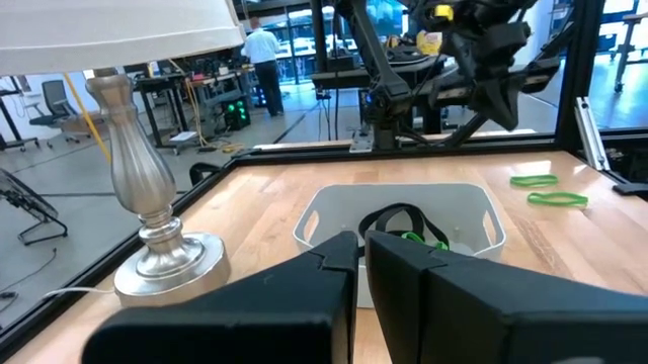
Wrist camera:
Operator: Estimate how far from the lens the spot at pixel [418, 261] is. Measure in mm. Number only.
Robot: 69
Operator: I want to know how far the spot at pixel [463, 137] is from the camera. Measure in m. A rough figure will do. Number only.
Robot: 0.71
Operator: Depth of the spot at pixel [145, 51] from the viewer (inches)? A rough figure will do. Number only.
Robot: 9
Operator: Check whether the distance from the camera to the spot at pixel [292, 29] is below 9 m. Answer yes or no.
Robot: Yes.
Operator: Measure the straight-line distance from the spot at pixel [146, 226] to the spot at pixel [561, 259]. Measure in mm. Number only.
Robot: 470
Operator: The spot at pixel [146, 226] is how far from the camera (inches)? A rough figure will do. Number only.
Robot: 14
